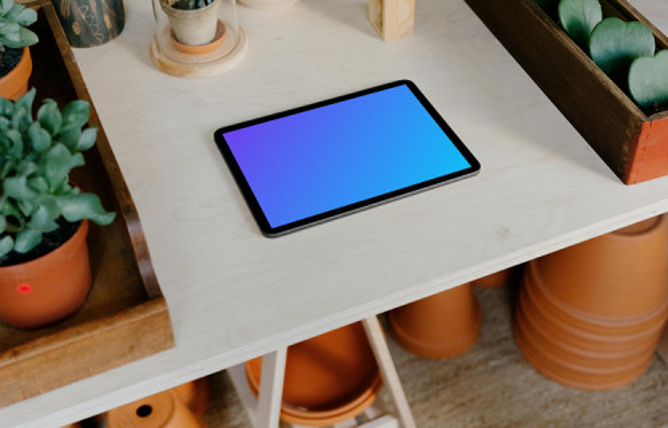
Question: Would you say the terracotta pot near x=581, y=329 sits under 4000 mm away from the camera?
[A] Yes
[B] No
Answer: [A]

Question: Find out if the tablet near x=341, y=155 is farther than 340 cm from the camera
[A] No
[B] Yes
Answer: [A]

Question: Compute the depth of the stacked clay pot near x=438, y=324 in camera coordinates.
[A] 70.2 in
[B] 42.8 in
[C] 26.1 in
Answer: [A]

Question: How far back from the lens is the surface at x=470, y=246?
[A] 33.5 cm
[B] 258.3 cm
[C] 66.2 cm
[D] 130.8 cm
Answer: [D]

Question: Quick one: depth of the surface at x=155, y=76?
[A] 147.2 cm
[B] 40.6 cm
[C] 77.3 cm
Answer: [A]

